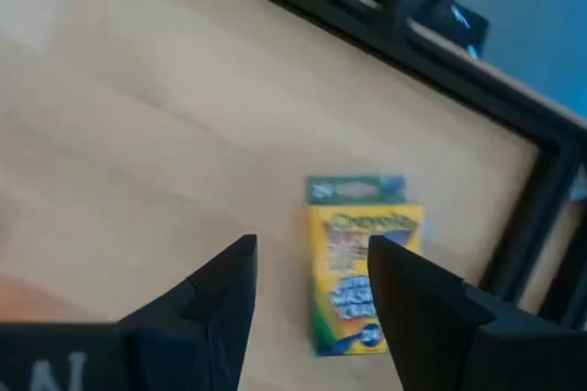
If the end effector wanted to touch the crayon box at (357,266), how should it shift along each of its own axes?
0.038 m right, then 0.065 m down, then 0.101 m forward.
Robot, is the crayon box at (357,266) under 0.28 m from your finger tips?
Yes.
